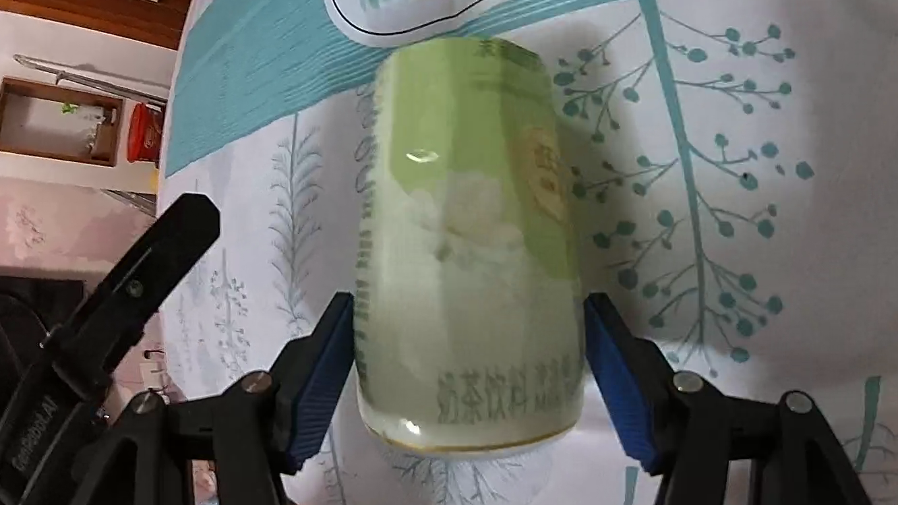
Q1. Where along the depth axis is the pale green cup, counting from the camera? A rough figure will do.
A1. around 89 millimeters

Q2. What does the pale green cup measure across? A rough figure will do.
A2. around 54 millimeters

